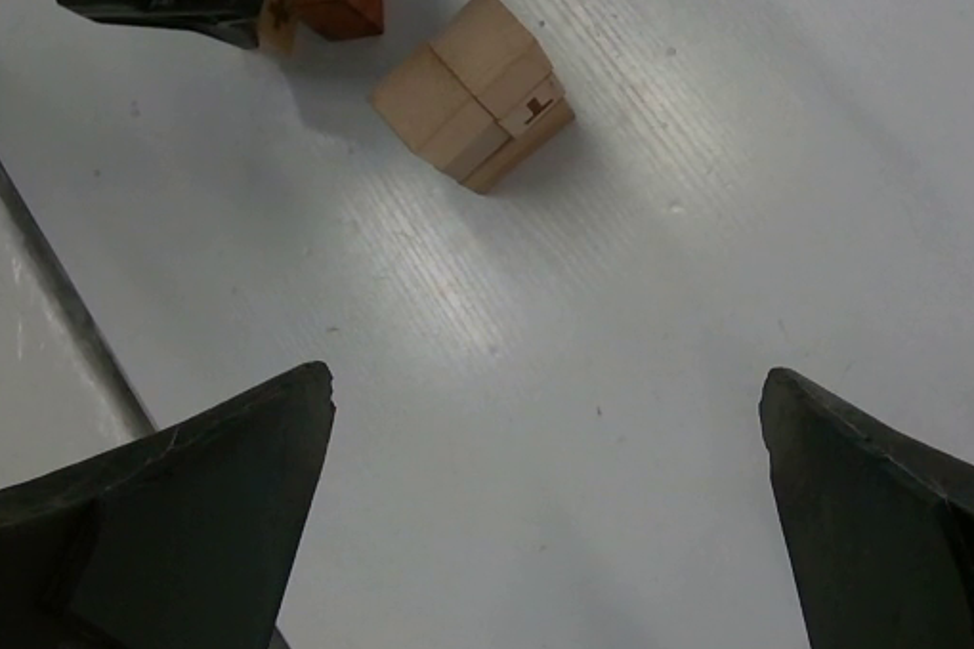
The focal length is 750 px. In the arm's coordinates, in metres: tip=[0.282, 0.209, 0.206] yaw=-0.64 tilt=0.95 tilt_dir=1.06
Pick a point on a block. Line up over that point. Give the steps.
Block: pixel (340, 6)
Spot straight below the gripper: (643, 357)
Error right in the picture ~ -0.132 m
Error up in the picture ~ 0.159 m
Picture right, in the arm's axes = (cos(yaw), sin(yaw)) = (cos(-0.64), sin(-0.64)) = (0.802, -0.597)
Picture up, in the arm's axes = (-sin(yaw), cos(yaw)) = (0.597, 0.802)
Move = error right * picture right + error up * picture up = -0.132 * (0.802, -0.597) + 0.159 * (0.597, 0.802) = (-0.011, 0.206) m
Goal = tip + move = (0.282, 0.209) + (-0.011, 0.206) = (0.271, 0.415) m
Length of the move = sqrt((-0.011)**2 + 0.206**2) = 0.206 m
Lined up already (within 0.02 m)? 0.206 >= 0.02, so no
